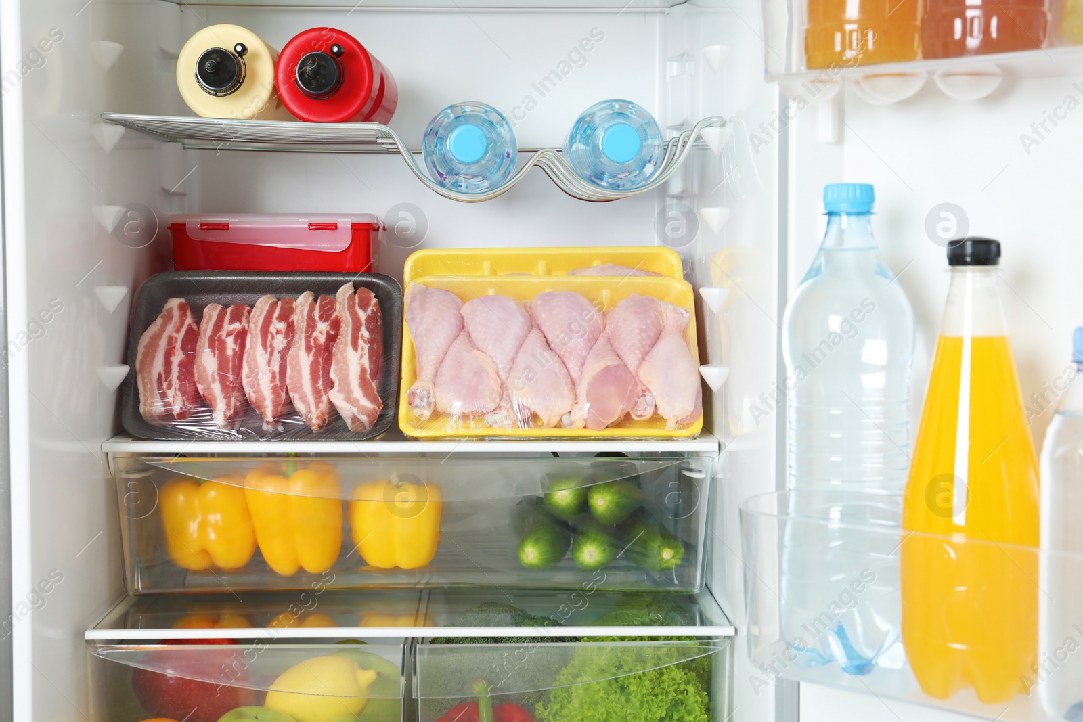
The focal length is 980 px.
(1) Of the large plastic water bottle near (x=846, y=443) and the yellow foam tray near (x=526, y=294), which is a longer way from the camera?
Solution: Looks like the yellow foam tray.
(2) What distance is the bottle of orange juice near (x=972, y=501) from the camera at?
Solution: The depth is 52.5 cm.
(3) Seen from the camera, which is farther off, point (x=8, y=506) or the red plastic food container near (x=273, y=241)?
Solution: the red plastic food container near (x=273, y=241)
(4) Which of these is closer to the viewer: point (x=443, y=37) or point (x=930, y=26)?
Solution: The nearer one is point (x=930, y=26).
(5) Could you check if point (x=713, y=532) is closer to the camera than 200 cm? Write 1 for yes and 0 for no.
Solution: 1
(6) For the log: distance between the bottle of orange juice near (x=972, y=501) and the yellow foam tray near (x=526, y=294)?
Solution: They're about 43.6 cm apart.
